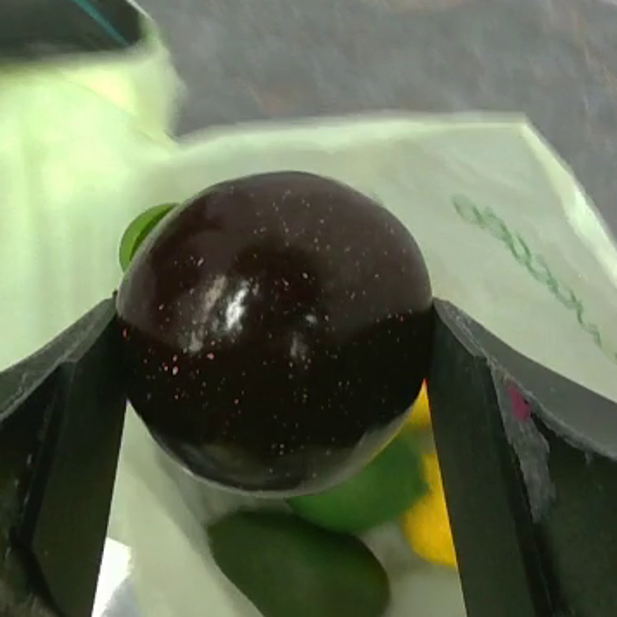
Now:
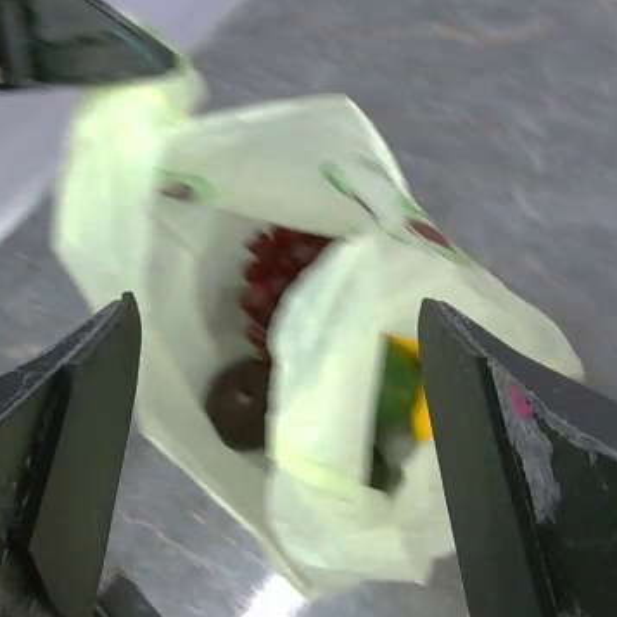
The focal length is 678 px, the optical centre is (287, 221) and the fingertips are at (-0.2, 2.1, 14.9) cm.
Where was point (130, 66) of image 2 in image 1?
[62, 32]
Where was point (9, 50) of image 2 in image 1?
out of view
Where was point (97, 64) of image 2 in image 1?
out of view
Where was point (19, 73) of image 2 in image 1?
out of view
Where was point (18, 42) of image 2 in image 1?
out of view
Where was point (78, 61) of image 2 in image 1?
out of view
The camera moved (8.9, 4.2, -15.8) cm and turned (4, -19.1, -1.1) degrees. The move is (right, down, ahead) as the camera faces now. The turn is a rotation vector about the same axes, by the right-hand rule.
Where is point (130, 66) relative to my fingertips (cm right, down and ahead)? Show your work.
In image 1: (62, 32)
Lens distortion: small
Without the rotation = (62, 32) rotated by (-4, 19.1, 1.1) degrees = (300, 89)
Disparity in x = 300 - 130 = 170 px
Pixels from centre = 300 - 287 = 13 px
Depth = (focal length * move right - pixels from centre * move ahead) / disparity = (678 * 8.9 - 13 * (-15.8)) / 170 = (6034.2 - (-205.4)) / 170 = 6239.6 / 170 = 36.7 cm
Right of the camera = (x - centre x) * depth / focal length = (130 - 287) * 36.7 / 678 = -8.5 cm
Down from the camera = (y - centre y) * depth / focal length = (66 - 221) * 36.7 / 678 = -8.4 cm
From the fingertips = (right, down, depth) - fingertips = (-8.5, -8.4, 36.7) - (-0.2, 2.1, 14.9) = (-8.3, -10.5, 21.8) cm
Would closing now pinch that exact spot? no
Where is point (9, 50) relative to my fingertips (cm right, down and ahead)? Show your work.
In image 1: out of view, so can't triangulate
Depth ≈ 34.9 cm
Right of the camera = (x - centre x) * depth / focal length = (9 - 287) * 34.9 / 678 = -14.3 cm
Down from the camera = (y - centre y) * depth / focal length = (50 - 221) * 34.9 / 678 = -8.8 cm
From the fingertips = (right, down, depth) - fingertips = (-14.3, -8.8, 34.9) - (-0.2, 2.1, 14.9) = (-14.1, -10.9, 20.0) cm
Would closing now pinch that exact spot? no
